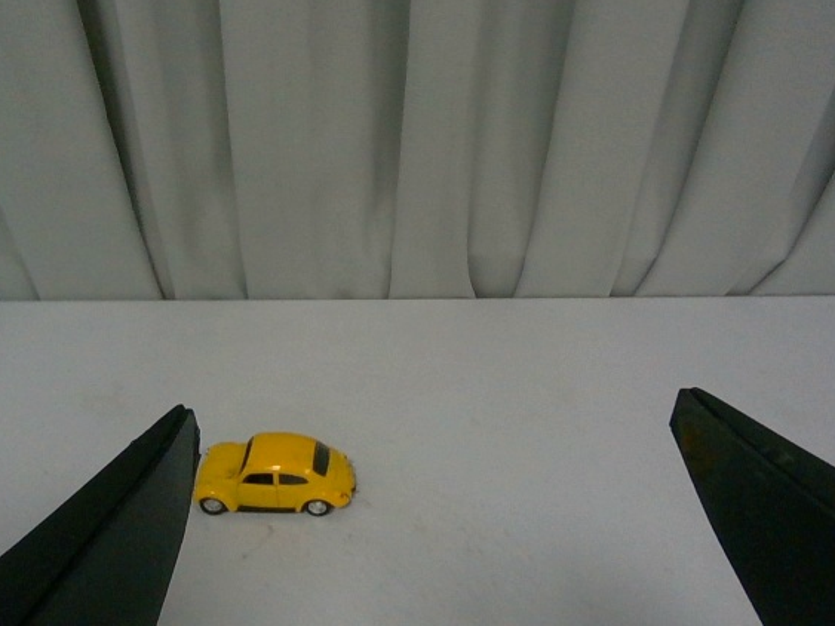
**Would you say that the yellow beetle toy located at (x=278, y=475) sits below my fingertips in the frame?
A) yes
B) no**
A

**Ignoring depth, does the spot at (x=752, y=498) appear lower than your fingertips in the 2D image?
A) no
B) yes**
B

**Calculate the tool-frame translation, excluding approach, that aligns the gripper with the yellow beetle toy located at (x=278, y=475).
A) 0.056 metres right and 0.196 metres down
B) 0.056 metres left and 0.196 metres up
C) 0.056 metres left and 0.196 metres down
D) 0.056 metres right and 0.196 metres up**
C

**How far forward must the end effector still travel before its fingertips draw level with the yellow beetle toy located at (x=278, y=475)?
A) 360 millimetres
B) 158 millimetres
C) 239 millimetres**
B

